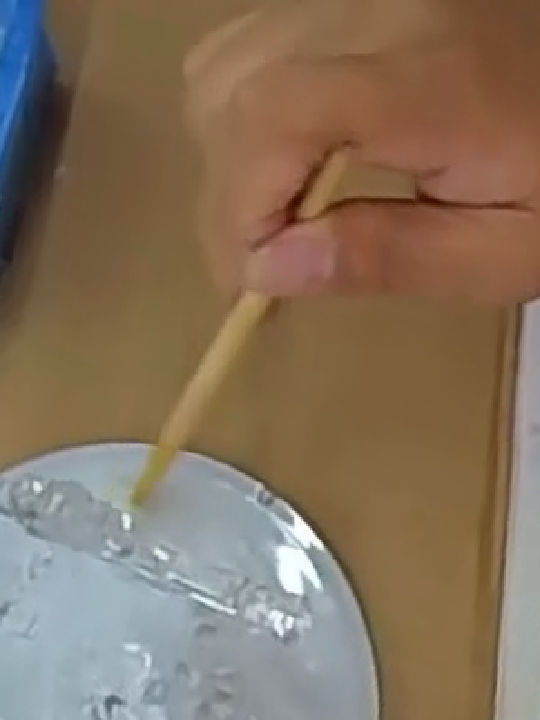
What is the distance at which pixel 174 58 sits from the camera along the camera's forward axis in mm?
409

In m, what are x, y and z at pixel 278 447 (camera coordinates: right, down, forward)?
(0.002, 0.023, 0.368)

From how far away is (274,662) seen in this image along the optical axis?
35.0 centimetres

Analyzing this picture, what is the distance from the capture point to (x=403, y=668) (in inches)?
13.83

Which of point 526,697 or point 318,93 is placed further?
point 526,697

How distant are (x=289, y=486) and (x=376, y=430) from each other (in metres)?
0.028

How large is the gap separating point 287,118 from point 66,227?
174 millimetres

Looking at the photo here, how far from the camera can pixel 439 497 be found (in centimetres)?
36.6

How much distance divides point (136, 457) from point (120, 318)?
0.061 m

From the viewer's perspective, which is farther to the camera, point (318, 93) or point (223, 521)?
point (223, 521)

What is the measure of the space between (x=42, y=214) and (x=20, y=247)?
1.2cm

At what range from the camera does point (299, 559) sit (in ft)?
1.174

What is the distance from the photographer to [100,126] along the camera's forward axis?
40.4 centimetres

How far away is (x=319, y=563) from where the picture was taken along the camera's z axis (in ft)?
1.178

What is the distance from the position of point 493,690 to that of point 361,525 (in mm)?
53

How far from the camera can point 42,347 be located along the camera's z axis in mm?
412

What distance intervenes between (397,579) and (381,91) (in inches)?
6.01

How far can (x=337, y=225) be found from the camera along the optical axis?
0.870 feet

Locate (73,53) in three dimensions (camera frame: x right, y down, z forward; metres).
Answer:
(-0.060, -0.093, 0.410)

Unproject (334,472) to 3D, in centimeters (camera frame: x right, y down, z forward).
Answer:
(1.7, 2.9, 36.6)
